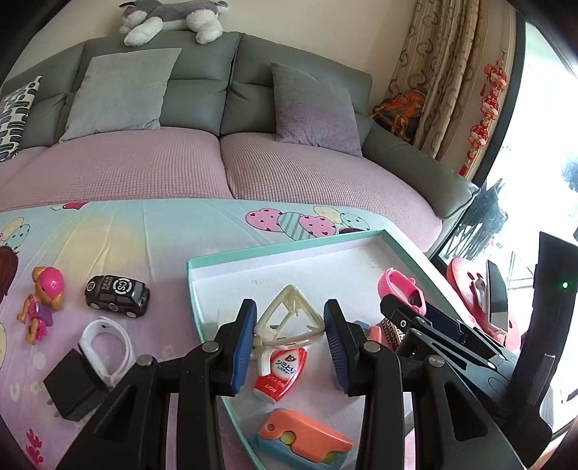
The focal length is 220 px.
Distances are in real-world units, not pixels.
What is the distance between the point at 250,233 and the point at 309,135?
0.605 m

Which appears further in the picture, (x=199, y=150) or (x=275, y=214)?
(x=199, y=150)

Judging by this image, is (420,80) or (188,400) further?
(420,80)

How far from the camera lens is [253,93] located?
0.731m

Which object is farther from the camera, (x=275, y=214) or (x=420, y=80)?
(x=420, y=80)

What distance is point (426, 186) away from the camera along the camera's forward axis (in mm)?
759

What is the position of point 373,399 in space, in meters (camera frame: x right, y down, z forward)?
(0.026, 0.045, 0.052)

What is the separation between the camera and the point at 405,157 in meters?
0.864

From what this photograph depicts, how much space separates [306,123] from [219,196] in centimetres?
51.0

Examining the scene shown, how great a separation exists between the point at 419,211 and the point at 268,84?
790 mm

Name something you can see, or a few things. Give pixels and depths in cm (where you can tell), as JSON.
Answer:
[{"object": "red-white LION bottle", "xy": [282, 376], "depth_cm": 14.6}, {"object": "cream triangular clip", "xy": [289, 318]}, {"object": "sofa", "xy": [217, 166], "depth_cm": 48.5}, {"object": "black toy car", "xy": [117, 297], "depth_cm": 14.7}, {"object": "black charger", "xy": [74, 387]}, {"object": "shallow teal-rimmed tray", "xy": [275, 250], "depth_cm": 24.1}]

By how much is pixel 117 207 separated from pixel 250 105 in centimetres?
70.5

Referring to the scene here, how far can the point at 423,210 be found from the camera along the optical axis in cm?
67.8

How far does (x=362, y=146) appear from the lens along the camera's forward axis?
1027mm

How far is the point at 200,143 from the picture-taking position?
574 mm

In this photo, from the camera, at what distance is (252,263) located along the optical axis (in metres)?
0.236

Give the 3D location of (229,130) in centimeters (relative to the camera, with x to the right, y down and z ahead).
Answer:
(-23.6, -47.8, 78.1)

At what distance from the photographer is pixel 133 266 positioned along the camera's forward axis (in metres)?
0.198
